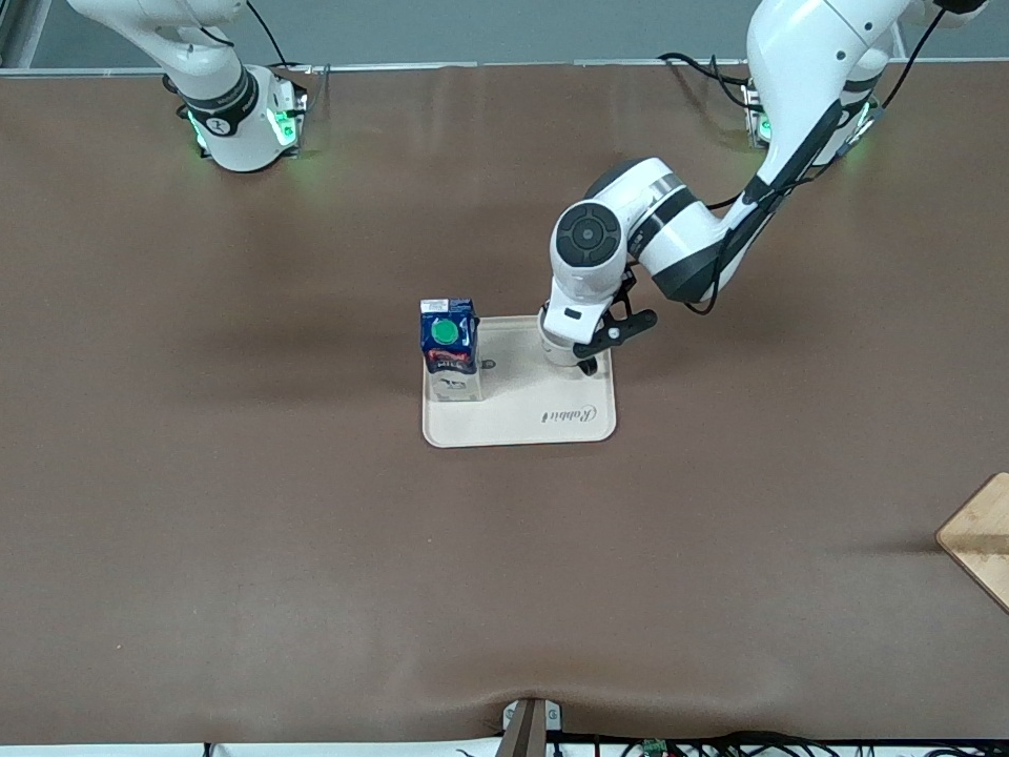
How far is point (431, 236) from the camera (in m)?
1.231
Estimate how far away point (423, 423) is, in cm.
110.1
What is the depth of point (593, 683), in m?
0.956
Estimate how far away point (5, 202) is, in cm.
127.8
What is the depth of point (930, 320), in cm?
115.7
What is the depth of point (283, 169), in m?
1.285
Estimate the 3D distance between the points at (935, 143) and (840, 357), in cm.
49.2
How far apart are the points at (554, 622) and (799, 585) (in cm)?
36.0
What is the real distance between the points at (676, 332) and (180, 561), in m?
0.853
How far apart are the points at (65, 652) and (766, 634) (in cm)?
100.4
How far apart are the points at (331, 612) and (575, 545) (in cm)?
37.0
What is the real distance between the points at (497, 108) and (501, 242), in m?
0.289
